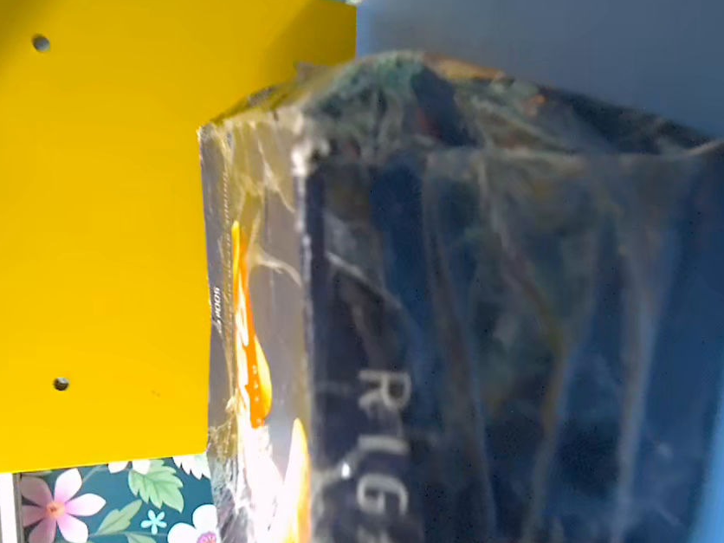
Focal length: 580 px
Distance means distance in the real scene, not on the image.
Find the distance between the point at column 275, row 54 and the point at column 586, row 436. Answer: About 23.8 cm
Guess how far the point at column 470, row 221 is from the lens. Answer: About 7.5 cm
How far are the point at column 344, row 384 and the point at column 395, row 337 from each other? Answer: About 0.8 cm
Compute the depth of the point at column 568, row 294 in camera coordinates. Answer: About 7.9 cm
